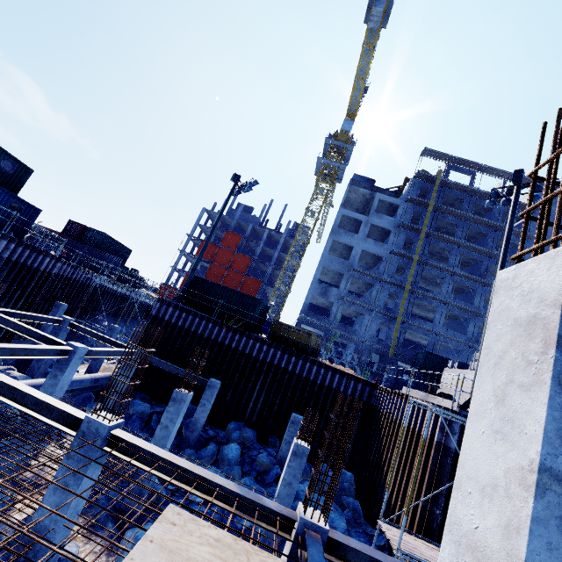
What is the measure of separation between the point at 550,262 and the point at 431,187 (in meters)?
43.8

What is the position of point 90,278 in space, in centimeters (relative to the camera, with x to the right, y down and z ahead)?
(-1978, -23, 2923)

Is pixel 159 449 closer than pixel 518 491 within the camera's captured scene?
No

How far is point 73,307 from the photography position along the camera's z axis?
28.2m

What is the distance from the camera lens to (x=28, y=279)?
61.5 feet

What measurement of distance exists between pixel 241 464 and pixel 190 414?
14.6ft

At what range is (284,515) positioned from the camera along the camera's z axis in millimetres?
5684

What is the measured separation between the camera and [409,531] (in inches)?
355

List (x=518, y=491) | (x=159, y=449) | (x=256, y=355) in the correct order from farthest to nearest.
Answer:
(x=256, y=355), (x=159, y=449), (x=518, y=491)

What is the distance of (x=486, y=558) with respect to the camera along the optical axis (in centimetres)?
147

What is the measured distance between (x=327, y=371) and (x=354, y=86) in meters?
52.8

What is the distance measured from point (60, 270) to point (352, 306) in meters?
30.7

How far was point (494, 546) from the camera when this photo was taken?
1444mm

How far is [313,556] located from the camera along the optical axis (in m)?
4.81

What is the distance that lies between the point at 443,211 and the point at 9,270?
44.0 m

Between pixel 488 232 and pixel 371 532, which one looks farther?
pixel 488 232

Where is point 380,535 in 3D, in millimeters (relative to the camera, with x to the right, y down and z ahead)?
(3943, 10058, 11117)

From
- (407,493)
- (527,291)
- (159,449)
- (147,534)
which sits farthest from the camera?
(407,493)

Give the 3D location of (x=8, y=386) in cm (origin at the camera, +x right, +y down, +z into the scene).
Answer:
(-641, 249, 661)

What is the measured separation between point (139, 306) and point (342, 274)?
28.5 m

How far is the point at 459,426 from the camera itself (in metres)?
9.95

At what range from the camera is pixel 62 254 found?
33406 mm

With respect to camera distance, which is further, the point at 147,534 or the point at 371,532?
the point at 371,532
